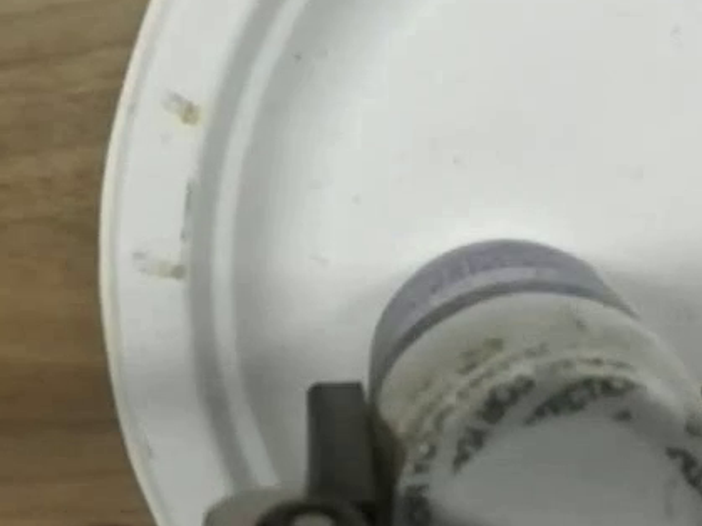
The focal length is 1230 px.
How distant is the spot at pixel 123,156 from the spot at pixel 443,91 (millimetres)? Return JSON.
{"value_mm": 54}
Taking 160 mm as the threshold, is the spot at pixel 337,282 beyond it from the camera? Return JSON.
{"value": true}
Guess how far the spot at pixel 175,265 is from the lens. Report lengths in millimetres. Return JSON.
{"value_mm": 205}
